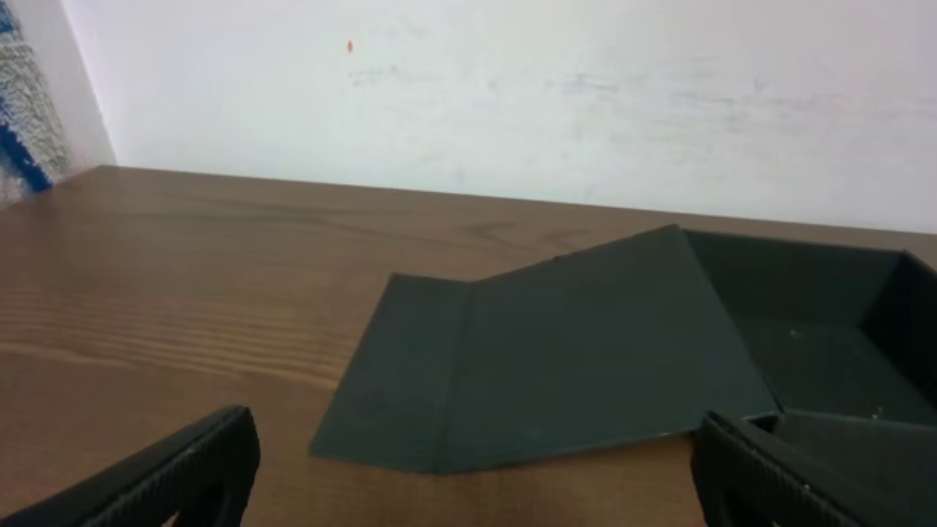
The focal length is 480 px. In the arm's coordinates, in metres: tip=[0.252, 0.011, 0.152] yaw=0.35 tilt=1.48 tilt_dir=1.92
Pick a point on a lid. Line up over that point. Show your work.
Lid: pixel (557, 352)
Spot straight below the gripper: below the picture
Error right in the picture: about 0.069 m
Error up in the picture: about 0.191 m
Picture right, in the arm's axes = (cos(yaw), sin(yaw)) = (cos(0.35), sin(0.35)) = (0.939, 0.343)
Picture up, in the arm's axes = (-sin(yaw), cos(yaw)) = (-0.343, 0.939)
Move = error right * picture right + error up * picture up = 0.069 * (0.939, 0.343) + 0.191 * (-0.343, 0.939) = (-0.001, 0.203) m
New position = tip + move = (0.252, 0.011) + (-0.001, 0.203) = (0.251, 0.214) m
Length of the move = sqrt((-0.001)^2 + 0.203^2) = 0.203 m
Lined up already (within 0.02 m)? 0.203 >= 0.02, so no
